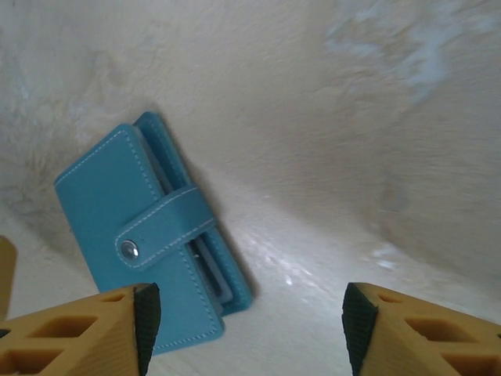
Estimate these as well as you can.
The forward offset of the wallet from the gripper's fingertips along the gripper's pointing direction is 4.7 centimeters.
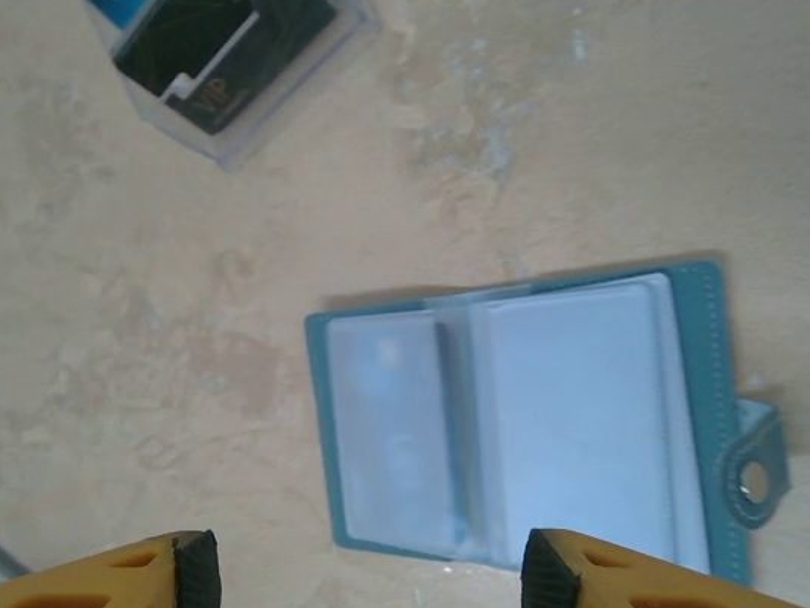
The forward offset of the card holder at pixel x=570, y=403 from the gripper's fingertips along the gripper's pointing direction is 10.1 centimeters.
